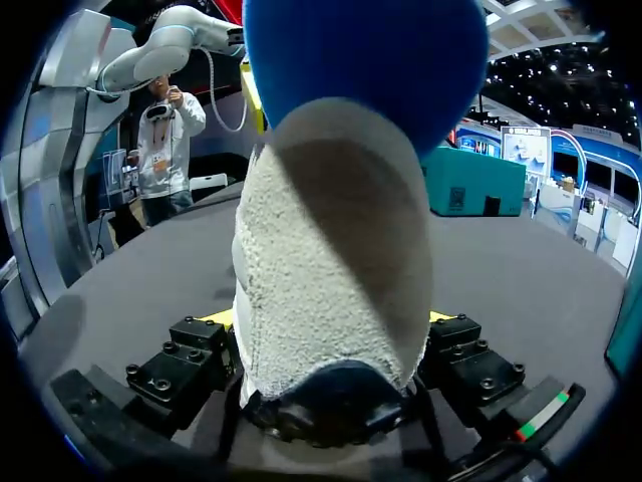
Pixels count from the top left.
Along the viewing direction, how far away is pixel 497,263 in centimeters?

20.5

Along the viewing direction, how far away is pixel 193,82 in centimeters?

231.5

Along the viewing direction, how far away is pixel 456,225 in centimeters?

34.1

Along the viewing direction, how far away is pixel 199,343 in centimeters?

6.2

Along the viewing direction, how far away is pixel 479,190 in centimeters?

36.6

Along the viewing direction, how far away is pixel 207,87 in centimeters?

236.6

Give me the range from the camera to pixel 240,139. In centimeters, please.

234.8

How far is pixel 479,190 from pixel 199,343 in centimeters?

50.5

